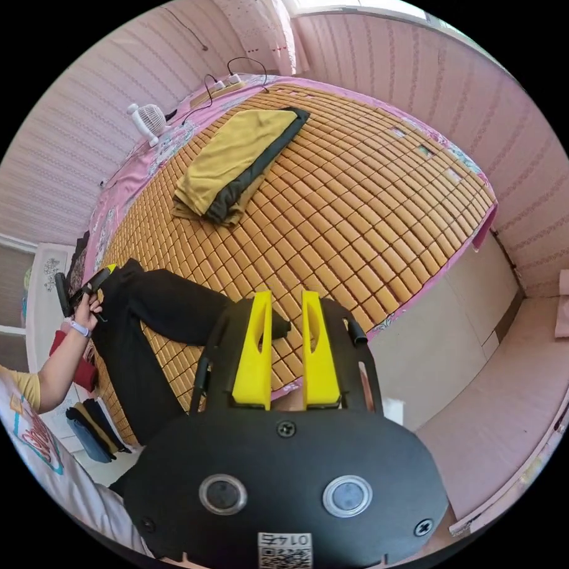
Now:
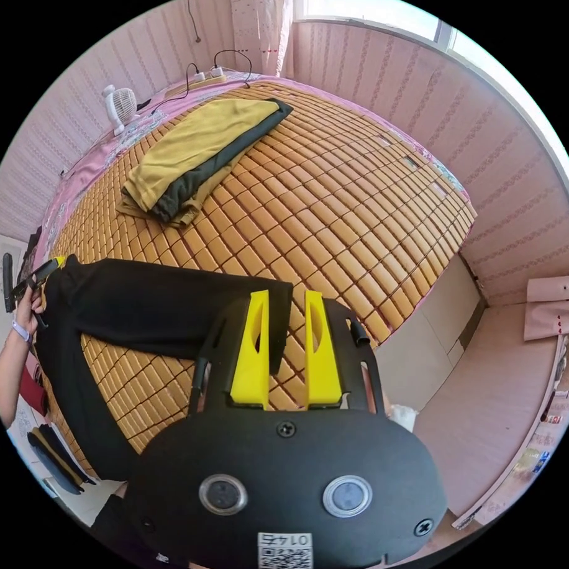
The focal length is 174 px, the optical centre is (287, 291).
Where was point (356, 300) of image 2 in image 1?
[369, 278]
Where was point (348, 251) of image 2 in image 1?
[362, 238]
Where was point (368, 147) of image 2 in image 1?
[381, 141]
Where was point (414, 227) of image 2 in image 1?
[425, 214]
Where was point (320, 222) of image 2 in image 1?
[339, 215]
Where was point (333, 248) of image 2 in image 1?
[349, 236]
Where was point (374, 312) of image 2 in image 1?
[383, 288]
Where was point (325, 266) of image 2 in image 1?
[343, 251]
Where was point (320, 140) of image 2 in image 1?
[338, 140]
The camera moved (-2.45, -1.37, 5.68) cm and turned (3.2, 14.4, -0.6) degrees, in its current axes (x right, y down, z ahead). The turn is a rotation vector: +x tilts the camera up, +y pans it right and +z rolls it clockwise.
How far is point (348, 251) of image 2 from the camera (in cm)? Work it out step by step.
Same point in image 1: (362, 238)
Lens distortion: too large to triangulate
Depth ≈ 19.3 cm
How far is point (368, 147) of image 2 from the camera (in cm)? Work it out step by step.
Same point in image 1: (381, 141)
Lens distortion: too large to triangulate
Depth ≈ 23.2 cm
